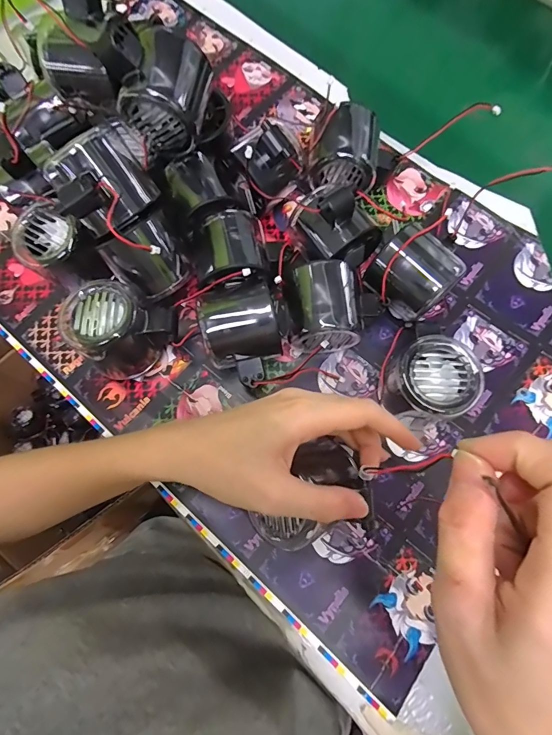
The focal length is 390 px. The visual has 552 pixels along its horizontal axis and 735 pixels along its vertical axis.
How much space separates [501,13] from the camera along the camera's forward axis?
534mm

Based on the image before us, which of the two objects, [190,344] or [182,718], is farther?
[190,344]

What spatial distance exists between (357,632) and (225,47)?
0.532 meters

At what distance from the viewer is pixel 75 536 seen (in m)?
0.470

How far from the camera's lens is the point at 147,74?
0.251m

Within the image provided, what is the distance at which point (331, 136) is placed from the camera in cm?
31.8

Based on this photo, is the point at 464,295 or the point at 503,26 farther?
the point at 503,26

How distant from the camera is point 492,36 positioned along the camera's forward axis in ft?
1.864

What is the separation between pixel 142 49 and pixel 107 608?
362 mm

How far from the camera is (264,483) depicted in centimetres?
19.3

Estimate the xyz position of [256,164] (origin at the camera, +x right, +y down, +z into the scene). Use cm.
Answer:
(-1.6, -16.4, 31.0)

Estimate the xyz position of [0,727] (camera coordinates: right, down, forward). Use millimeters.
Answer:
(-117, 154, 165)

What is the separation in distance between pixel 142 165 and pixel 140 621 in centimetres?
32.9

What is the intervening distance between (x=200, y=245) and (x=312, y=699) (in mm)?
412

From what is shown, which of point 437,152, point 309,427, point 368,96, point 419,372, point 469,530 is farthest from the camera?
point 368,96

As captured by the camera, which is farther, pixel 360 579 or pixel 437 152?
pixel 437 152

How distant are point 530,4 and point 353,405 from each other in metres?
0.647

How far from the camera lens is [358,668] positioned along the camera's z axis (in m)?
0.240

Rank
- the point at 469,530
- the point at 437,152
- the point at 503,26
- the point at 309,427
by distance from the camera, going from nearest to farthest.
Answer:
the point at 469,530
the point at 309,427
the point at 503,26
the point at 437,152

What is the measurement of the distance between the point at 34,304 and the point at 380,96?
0.857 meters

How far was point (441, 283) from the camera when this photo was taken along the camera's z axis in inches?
10.75

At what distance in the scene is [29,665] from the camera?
194 mm

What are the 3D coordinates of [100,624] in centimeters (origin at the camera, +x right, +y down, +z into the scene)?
(-10.6, 15.6, 23.4)
